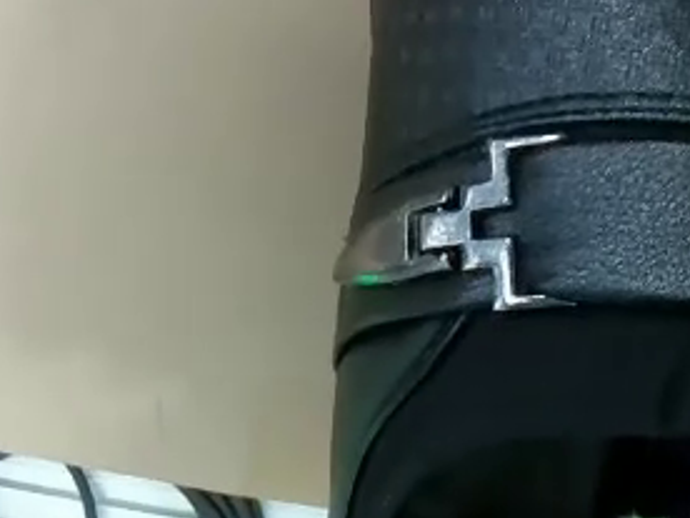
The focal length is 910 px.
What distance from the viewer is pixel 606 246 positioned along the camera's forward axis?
4.25 inches

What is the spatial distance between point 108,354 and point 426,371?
0.392 ft

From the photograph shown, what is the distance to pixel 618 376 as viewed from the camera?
10.6 cm

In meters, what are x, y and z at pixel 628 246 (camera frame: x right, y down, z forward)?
(0.034, -0.002, 0.107)

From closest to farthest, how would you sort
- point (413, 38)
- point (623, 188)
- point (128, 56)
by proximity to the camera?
point (623, 188)
point (413, 38)
point (128, 56)

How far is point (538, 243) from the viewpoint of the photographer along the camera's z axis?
4.42 inches

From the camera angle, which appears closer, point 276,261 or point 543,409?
point 543,409

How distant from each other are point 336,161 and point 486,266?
0.084 metres

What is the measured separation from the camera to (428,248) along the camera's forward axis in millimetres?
121

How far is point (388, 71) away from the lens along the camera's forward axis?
0.140m

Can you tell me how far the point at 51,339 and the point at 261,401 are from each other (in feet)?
0.179

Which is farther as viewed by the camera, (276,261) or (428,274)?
(276,261)

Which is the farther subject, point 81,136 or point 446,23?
point 81,136

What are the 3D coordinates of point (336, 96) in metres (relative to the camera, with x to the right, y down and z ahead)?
(-0.002, -0.034, 0.187)

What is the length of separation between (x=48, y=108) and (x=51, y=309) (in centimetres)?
5.1

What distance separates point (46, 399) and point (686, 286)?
17.1cm

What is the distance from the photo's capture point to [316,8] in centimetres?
17.9

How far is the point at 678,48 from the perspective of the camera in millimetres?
110

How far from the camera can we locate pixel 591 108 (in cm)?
11.3

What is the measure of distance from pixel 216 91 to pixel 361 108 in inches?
1.20

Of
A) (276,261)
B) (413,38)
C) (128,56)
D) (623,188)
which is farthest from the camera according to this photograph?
(276,261)

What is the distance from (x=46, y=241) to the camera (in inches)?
7.97

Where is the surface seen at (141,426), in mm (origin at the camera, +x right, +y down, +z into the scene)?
(-53, 43, 227)
